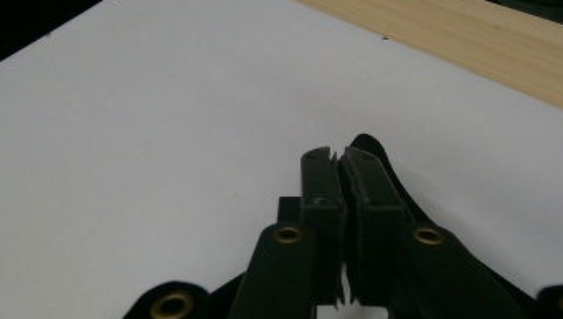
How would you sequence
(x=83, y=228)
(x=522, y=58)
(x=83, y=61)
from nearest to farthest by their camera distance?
(x=83, y=228) < (x=522, y=58) < (x=83, y=61)

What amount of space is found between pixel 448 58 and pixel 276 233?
20.2 cm

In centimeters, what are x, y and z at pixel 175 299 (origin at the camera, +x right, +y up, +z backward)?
(-1.8, -2.4, -6.2)

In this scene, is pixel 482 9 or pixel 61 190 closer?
pixel 61 190

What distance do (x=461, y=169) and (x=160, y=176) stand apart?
14.0 cm

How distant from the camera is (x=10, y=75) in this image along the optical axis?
0.795ft

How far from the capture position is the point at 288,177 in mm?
167

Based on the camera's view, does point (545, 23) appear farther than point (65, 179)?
Yes

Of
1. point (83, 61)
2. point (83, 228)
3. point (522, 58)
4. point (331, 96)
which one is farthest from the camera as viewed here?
point (83, 61)

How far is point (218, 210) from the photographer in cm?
16.2

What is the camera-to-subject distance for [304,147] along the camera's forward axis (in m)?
0.174

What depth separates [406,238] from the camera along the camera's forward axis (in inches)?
2.71

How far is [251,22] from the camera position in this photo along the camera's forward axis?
23.8cm

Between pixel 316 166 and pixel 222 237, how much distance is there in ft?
0.246

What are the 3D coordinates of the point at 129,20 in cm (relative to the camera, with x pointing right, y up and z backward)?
(-10.8, 9.9, -25.9)

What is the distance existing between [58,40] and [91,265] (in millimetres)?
180

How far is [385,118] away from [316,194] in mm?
109

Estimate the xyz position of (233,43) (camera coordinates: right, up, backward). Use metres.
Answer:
(-0.030, 0.073, -0.228)

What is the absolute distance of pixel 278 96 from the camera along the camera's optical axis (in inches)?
7.73

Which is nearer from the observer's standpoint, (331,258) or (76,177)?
(331,258)

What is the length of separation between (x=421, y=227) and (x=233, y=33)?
19.7 cm

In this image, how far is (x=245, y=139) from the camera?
183 mm

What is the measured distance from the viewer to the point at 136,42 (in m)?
0.243
